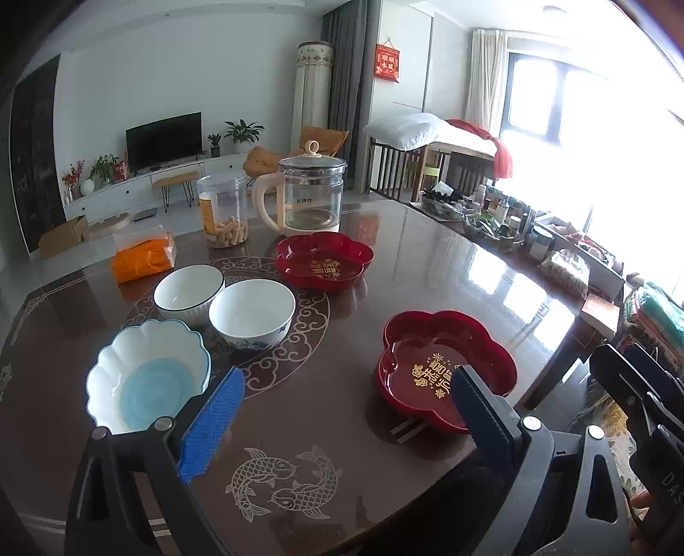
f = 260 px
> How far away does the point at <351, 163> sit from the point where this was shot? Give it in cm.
255.7 centimetres.
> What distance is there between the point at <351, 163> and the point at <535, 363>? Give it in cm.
269.0 centimetres.
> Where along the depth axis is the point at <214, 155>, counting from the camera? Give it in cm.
230.7 centimetres.
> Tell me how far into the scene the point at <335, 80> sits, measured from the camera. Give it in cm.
212.1 centimetres.
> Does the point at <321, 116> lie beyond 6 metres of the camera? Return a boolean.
False
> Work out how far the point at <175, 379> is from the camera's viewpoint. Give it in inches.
10.4 inches.
